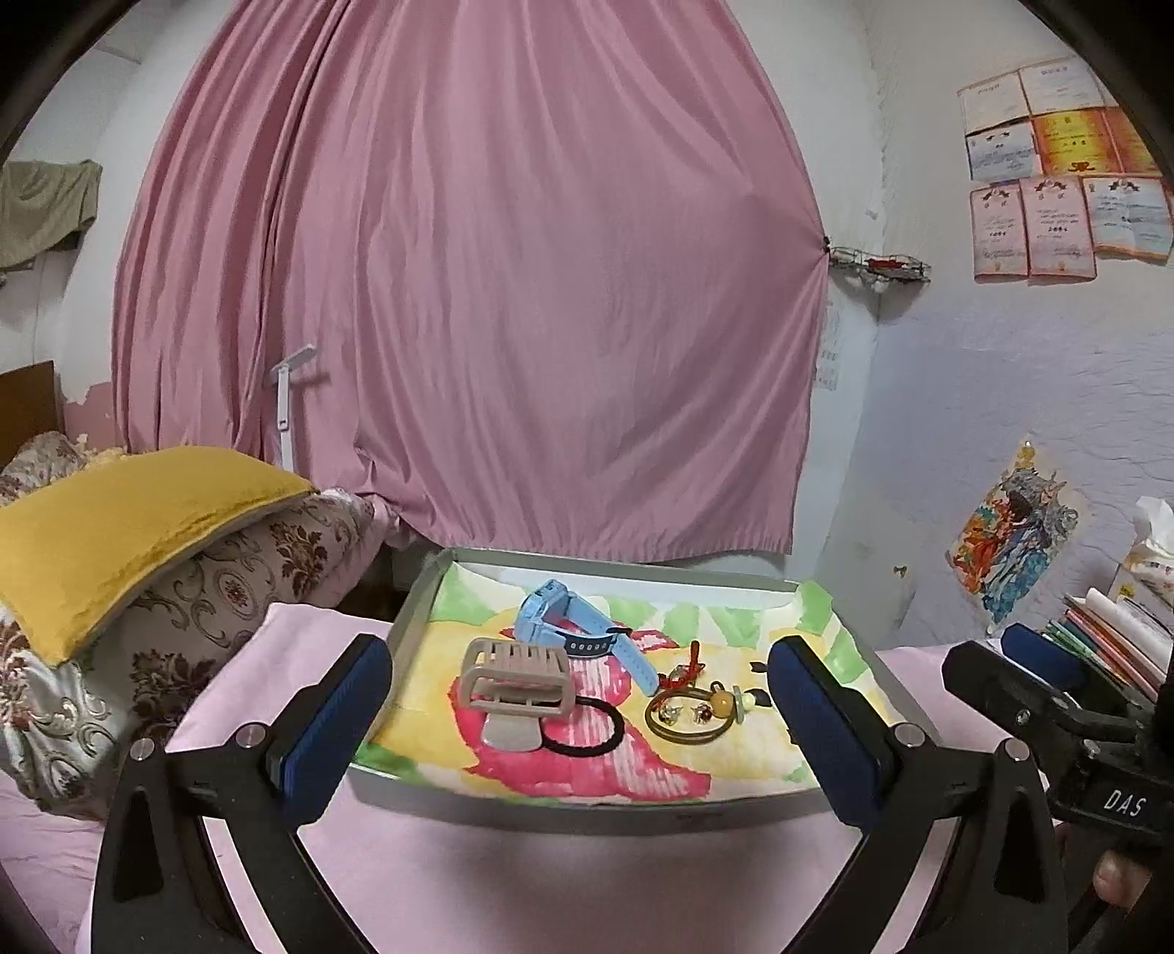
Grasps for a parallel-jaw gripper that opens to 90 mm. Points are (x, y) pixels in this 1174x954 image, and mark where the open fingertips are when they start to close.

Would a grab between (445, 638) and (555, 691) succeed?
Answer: No

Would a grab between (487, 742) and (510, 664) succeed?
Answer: Yes

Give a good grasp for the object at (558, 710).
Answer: [[458, 668], [588, 724]]

